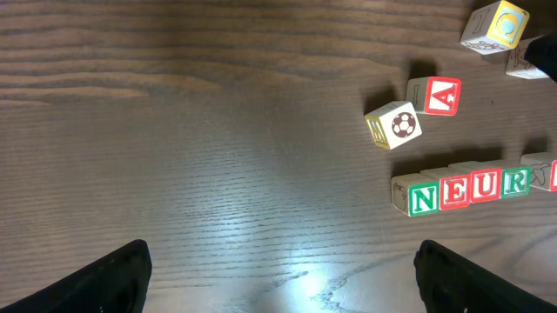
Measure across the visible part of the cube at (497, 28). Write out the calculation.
True size ≈ 4.2 cm
Opposite edges: (471, 17), (520, 39)
Size in pixels = sqrt((520 - 471)^2 + (39 - 17)^2) = 54 px
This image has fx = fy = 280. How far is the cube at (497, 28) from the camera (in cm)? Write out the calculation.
Depth = focal length * true size / size in pixels = 280 * 4.2 / 54 = 21.8 cm
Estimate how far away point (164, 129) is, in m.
0.237
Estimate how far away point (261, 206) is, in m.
0.261
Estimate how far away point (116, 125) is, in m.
0.232
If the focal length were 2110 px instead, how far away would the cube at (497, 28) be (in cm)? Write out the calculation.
Depth = focal length * true size / size in pixels = 2110 * 4.2 / 54 = 164.1 cm
